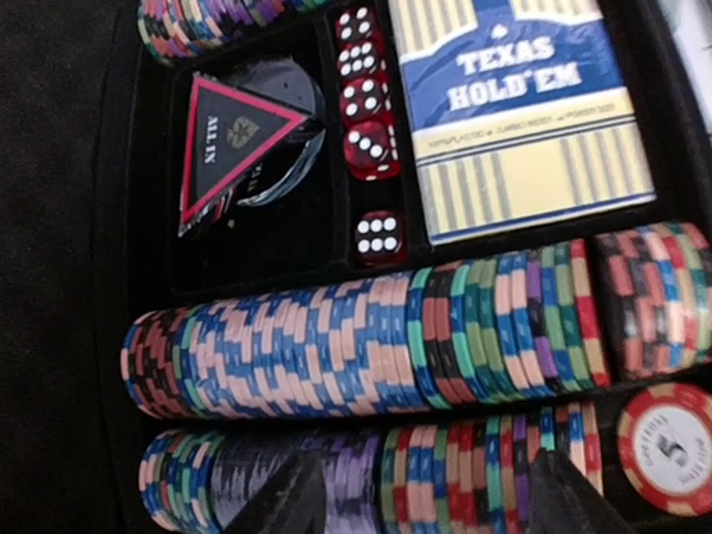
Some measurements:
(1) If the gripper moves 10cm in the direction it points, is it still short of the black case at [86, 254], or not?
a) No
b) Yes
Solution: a)
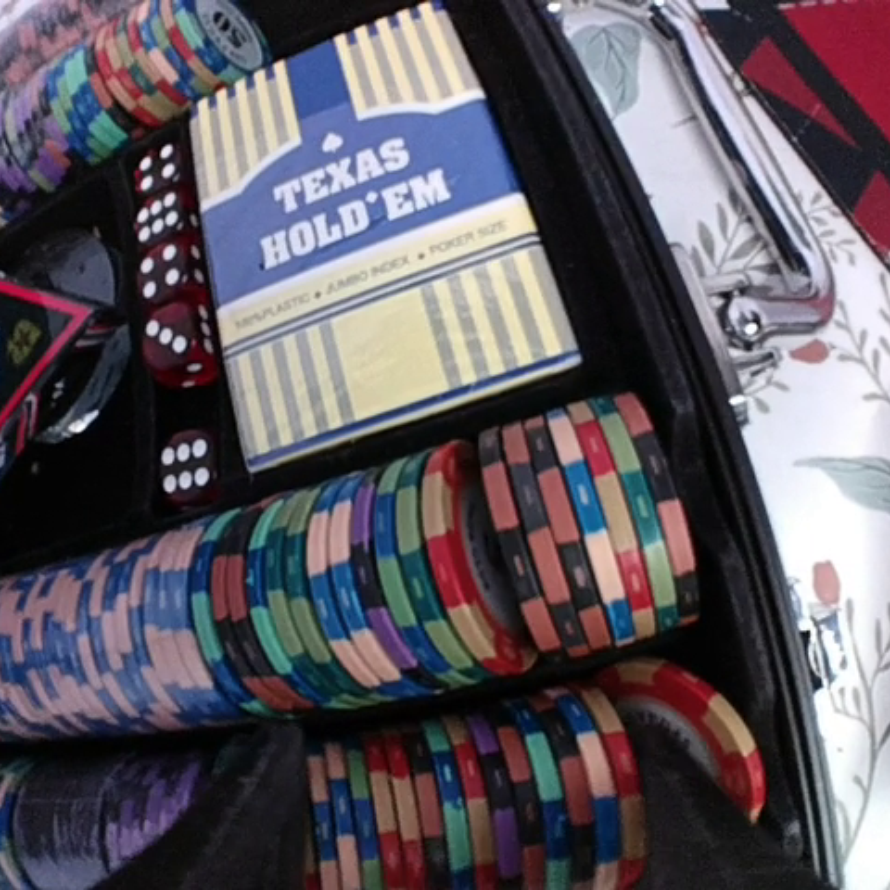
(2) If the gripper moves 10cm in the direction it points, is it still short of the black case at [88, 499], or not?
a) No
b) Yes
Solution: a)
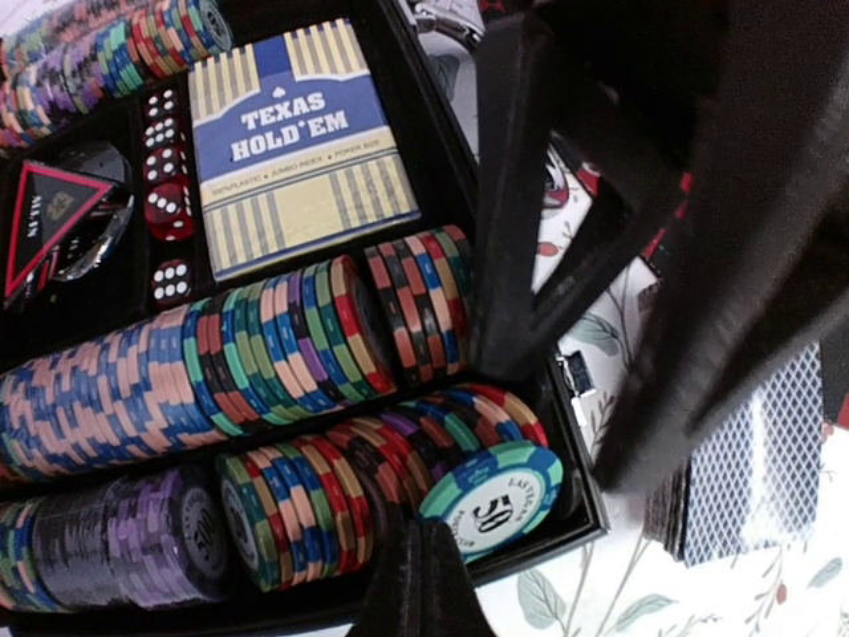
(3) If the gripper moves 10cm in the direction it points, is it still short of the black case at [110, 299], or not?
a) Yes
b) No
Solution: b)
